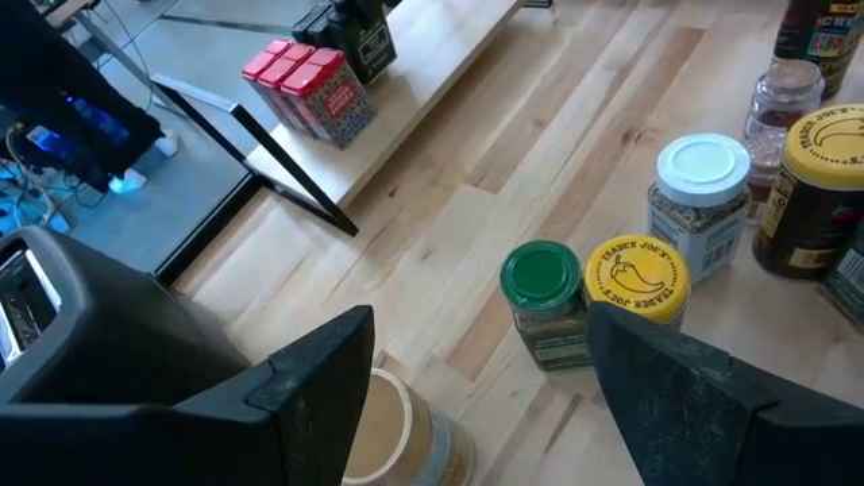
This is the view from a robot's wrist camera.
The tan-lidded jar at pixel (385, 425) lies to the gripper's left.
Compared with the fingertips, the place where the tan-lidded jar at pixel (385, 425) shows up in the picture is lower.
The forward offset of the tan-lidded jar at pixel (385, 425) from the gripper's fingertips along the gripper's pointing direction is 85 millimetres.
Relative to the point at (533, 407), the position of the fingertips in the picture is higher.
